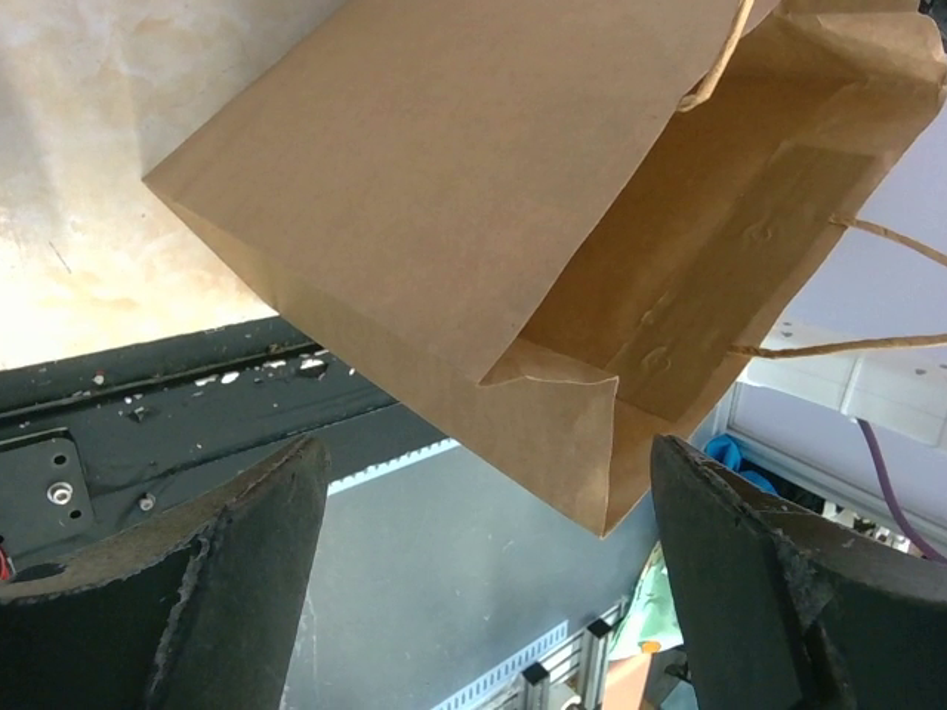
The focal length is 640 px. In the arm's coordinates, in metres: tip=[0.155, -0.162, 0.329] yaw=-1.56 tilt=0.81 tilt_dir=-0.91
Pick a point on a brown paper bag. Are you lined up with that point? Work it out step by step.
Brown paper bag: pixel (526, 237)
Going straight down, the gripper lands at: (140, 219)
Gap right in the image ≈ 0.038 m
Gap up in the image ≈ 0.037 m, ignoring height (the point only appears below the landing spot because of the viewpoint)
Image right, in the arm's axes = (cos(yaw), sin(yaw)) = (cos(-1.56), sin(-1.56)) = (0.011, -1.000)
Image up, in the arm's axes = (-sin(yaw), cos(yaw)) = (1.000, 0.011)
Move = gap right × image right + gap up × image up = 0.038 × (0.011, -1.000) + 0.037 × (1.000, 0.011) = (0.037, -0.038) m
Goal = tip + move = (0.155, -0.162) + (0.037, -0.038) = (0.192, -0.200) m
Length of the move = √(0.037² + (-0.038)²) = 0.053 m
Lined up (within 0.02 m)? 0.053 ≥ 0.02, so no
